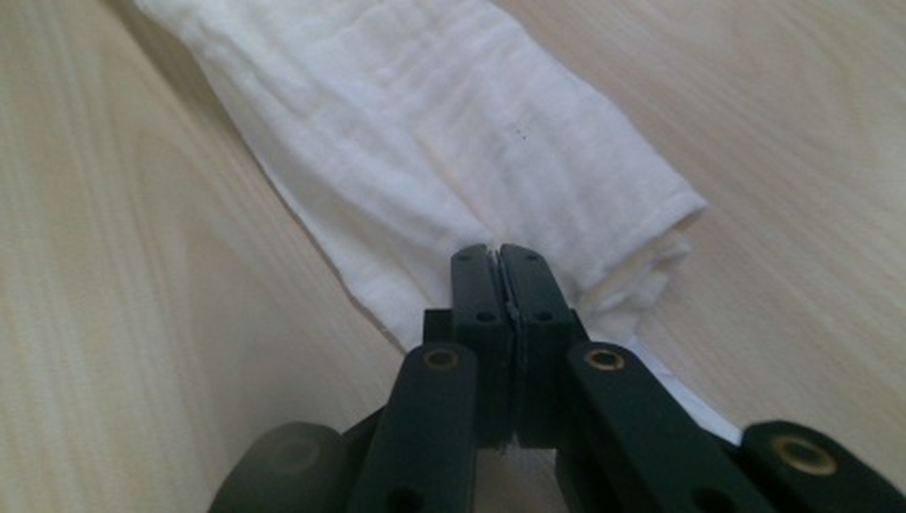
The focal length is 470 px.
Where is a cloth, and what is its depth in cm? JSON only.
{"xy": [428, 137], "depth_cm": 12.2}
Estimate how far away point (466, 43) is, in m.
0.133
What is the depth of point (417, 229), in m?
0.103
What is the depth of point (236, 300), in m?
0.119
